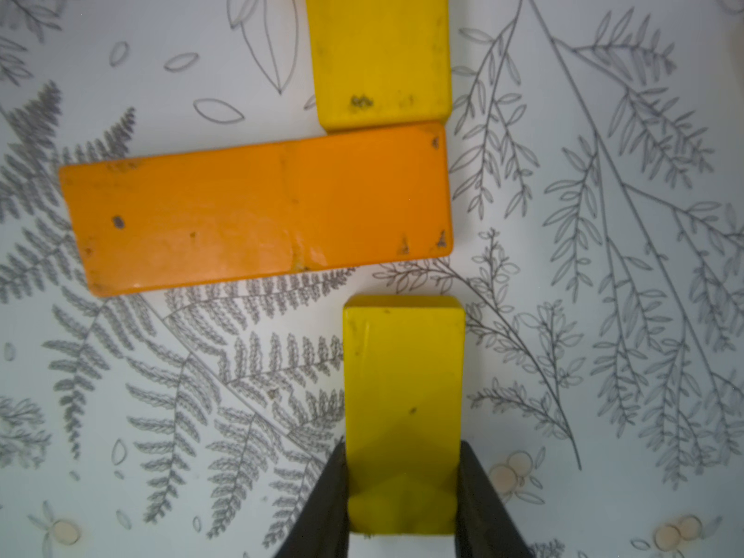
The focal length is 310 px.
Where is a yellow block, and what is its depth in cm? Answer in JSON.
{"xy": [422, 413], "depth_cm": 7.9}
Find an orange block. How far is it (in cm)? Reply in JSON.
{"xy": [342, 200], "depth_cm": 7.0}
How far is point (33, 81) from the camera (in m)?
0.078
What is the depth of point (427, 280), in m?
0.088
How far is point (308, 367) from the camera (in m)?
0.091
